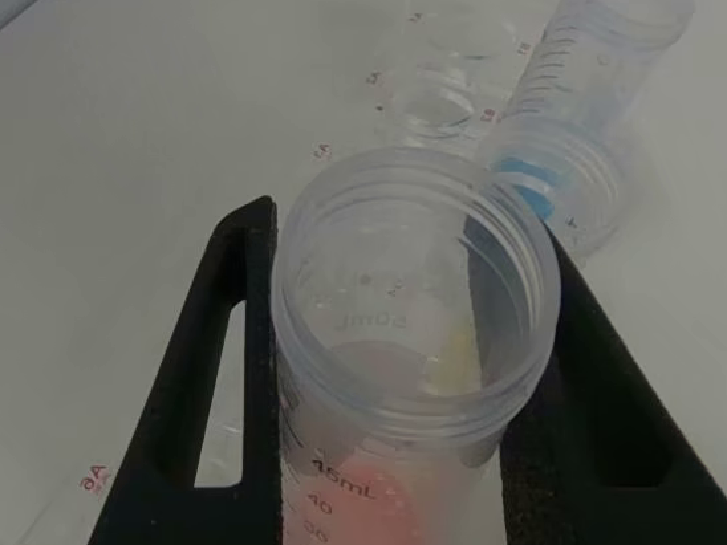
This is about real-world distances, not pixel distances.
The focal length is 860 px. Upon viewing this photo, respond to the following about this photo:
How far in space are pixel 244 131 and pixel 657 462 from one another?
0.935ft

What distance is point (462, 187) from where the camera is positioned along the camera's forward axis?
10.8cm

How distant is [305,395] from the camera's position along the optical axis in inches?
3.73

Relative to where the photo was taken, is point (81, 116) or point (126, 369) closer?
point (126, 369)

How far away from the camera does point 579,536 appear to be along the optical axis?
7.5 cm

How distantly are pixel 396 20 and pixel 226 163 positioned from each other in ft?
0.41

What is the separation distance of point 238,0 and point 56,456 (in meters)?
0.24

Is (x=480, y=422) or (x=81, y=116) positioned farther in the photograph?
(x=81, y=116)

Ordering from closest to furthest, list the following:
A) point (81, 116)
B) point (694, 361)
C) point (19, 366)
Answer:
point (19, 366)
point (694, 361)
point (81, 116)

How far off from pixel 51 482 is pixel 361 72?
0.22 metres

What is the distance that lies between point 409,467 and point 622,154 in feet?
0.95

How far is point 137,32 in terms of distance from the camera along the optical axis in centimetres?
38.0

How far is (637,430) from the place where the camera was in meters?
0.09

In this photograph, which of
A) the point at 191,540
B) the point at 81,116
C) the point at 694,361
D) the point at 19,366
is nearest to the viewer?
the point at 191,540

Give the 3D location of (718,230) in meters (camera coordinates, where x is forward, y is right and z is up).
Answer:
(0.339, 0.136, 0.016)

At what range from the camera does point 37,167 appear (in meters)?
0.32

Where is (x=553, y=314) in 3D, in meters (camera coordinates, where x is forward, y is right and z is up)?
(0.096, 0.021, -0.005)

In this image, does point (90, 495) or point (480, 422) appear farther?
point (90, 495)

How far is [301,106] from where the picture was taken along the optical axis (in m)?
0.36

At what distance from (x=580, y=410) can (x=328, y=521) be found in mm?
38

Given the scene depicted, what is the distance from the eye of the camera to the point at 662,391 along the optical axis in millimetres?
289

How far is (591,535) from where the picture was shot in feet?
0.25

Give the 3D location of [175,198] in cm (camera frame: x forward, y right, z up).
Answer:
(32.1, -7.2, 2.8)
